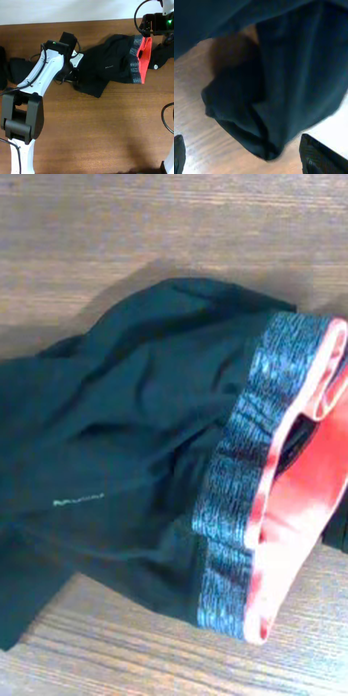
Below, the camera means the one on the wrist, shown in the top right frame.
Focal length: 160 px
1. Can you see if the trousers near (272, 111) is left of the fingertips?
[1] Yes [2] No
[2]
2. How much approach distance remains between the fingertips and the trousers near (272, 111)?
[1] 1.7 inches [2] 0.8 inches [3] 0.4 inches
[2]
